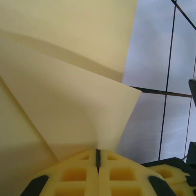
1. distance camera the sheet at column 68, row 106
Report lengths in cm. Just the number.
8.4
2. does the camera sit more than 5cm from the spot at pixel column 9, row 60
Yes
3. In this picture, how far from the camera is the spot at pixel column 121, row 127, in cm? Just the number.
12.0
4. What's the z-distance of the spot at pixel column 94, row 173 from the camera, in cm? Just the number.
6.6
